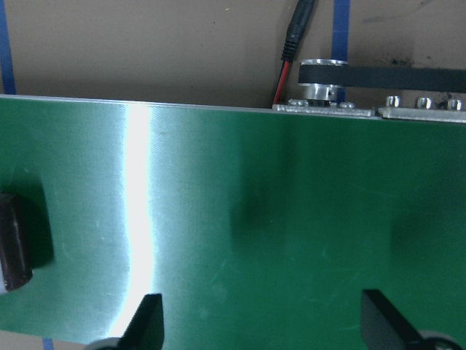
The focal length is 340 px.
alignment offset from the gripper's centerline to the capacitor = 0.14 meters to the left, 0.02 meters up
axial distance tip to the capacitor = 0.03 meters
